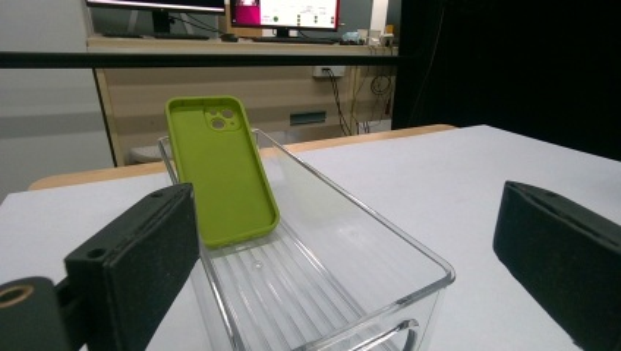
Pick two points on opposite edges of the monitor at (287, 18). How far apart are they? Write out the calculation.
Real size ≈ 61.3 cm
Edge pixels: (230, 18), (339, 18)
Apparent size = 339 - 230 = 109 px
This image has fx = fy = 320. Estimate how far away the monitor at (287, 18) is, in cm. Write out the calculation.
Depth = focal length · real size / apparent size = 320 · 61.3 / 109 = 180.0 cm
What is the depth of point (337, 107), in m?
1.752
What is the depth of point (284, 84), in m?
1.551
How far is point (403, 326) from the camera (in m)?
0.133
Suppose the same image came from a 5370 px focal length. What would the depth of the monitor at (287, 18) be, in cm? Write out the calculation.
Depth = focal length · real size / apparent size = 5370 · 61.3 / 109 = 3020.0 cm
